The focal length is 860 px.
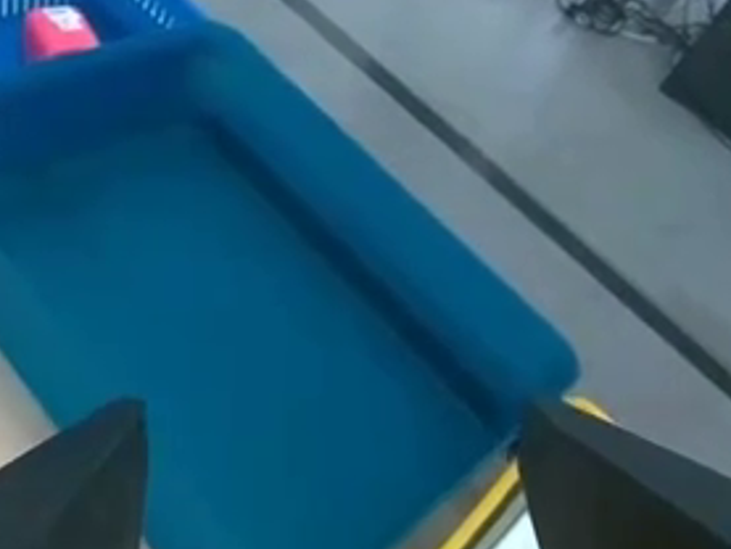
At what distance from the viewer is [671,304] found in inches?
80.52

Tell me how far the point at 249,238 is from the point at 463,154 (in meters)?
1.745

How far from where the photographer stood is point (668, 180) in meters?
2.411

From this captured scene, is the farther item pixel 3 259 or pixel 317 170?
pixel 317 170

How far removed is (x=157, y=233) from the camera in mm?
419

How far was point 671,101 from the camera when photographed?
106.71 inches

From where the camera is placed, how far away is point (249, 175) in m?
0.461

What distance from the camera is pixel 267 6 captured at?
2255 mm

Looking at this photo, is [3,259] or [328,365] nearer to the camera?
[3,259]

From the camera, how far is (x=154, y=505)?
0.289 meters

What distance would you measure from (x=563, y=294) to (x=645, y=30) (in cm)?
138.9

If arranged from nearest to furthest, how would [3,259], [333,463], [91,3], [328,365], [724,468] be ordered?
[3,259] < [333,463] < [328,365] < [91,3] < [724,468]

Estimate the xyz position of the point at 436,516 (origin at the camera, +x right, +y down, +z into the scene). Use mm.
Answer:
(30, 105, 378)

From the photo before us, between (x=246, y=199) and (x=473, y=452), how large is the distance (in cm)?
17.4

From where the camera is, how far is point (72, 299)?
1.228 ft

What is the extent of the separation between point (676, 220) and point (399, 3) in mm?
973

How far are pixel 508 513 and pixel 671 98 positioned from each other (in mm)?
2589

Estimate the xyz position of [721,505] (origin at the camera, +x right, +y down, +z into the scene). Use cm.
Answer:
(3.1, 2.0, 8.0)

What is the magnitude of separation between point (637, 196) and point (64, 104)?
6.834 ft

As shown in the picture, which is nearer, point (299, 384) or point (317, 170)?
point (299, 384)

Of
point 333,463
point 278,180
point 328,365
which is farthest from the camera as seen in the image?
point 278,180

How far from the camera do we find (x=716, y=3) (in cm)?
283.6

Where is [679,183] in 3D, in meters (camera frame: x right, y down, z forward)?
(0.829, -0.244, 2.418)
